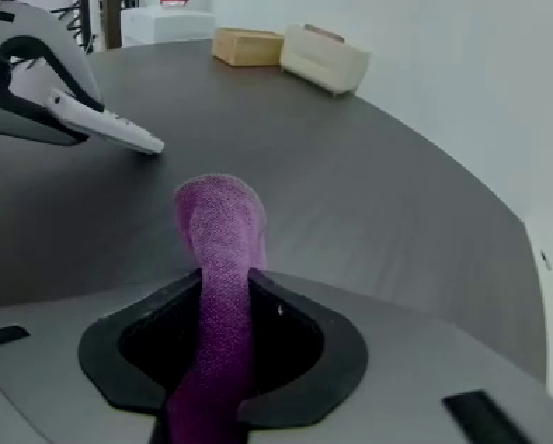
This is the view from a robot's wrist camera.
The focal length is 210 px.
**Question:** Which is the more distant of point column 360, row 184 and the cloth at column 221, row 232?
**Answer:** Point column 360, row 184

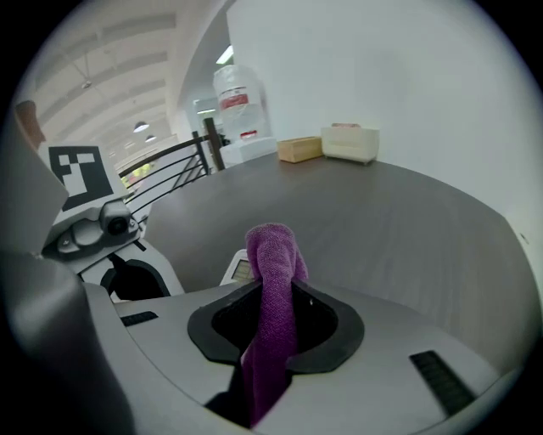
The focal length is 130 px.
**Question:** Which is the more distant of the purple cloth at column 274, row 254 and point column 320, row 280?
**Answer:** Point column 320, row 280

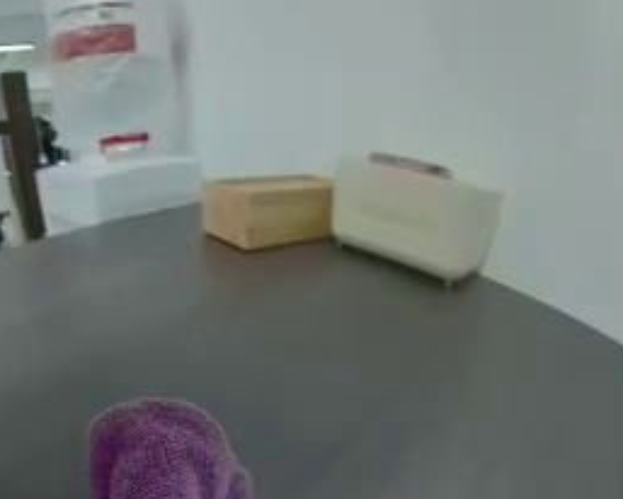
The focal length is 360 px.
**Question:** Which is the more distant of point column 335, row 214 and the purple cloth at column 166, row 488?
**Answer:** Point column 335, row 214

